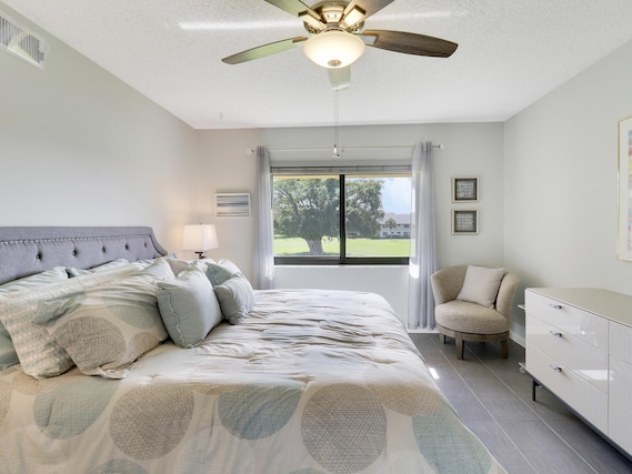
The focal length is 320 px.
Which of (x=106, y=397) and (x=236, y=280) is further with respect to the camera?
(x=236, y=280)

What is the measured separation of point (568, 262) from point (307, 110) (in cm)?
285

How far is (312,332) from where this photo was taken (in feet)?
5.86

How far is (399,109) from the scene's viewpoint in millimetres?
3366

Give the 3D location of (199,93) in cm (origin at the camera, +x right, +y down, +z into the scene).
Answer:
(-106, -130, 296)

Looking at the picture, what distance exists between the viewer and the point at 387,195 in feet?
13.4

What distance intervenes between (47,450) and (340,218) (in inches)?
133

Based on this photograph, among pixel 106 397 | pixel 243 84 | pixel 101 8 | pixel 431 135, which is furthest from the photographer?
pixel 431 135

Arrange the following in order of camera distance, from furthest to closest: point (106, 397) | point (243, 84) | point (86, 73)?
point (243, 84), point (86, 73), point (106, 397)

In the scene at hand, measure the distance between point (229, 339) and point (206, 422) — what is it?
0.61 metres

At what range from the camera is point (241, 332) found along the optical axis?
1837 millimetres

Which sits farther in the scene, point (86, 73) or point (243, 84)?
point (243, 84)

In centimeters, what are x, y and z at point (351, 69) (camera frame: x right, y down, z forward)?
(28, -131, 250)

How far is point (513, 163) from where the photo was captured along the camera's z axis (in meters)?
3.62

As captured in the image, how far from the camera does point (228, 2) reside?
176 cm

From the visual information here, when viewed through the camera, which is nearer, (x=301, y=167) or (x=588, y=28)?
(x=588, y=28)

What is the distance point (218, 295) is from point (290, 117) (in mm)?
2370

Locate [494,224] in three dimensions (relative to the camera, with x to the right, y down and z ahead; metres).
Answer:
(2.17, -0.15, 3.84)

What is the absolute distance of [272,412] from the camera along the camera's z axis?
3.71 ft

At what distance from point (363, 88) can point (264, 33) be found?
1.09m

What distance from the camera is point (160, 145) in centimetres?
328

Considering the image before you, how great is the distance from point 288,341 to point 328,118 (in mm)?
2756

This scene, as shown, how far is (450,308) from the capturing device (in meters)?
3.27
